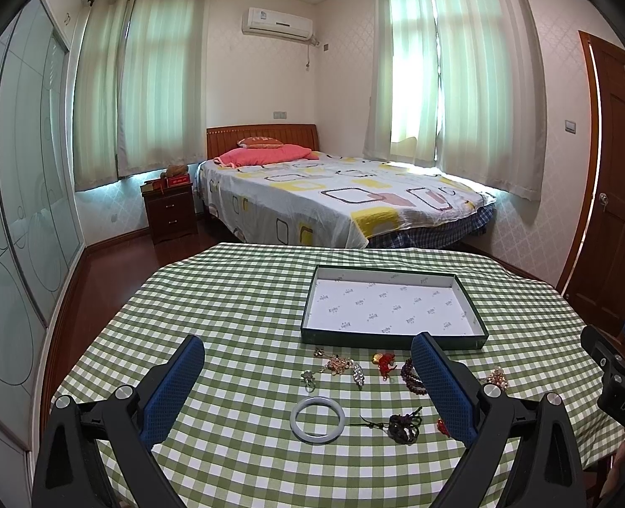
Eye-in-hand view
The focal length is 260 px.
Let me check the distance from the spot at (193, 233) to the spot at (487, 175). [feet] A rough figure will do. Write numbers in words.
Eight feet.
Let me check the distance from the spot at (250, 337) to the spot at (302, 133). [feet] A rough figure will do. Write numbers in words.
Nine feet.
Let me check the distance from the spot at (210, 335) to the spot at (181, 213). [feet] A rough figure will do. Write numbers in words.
Six feet.
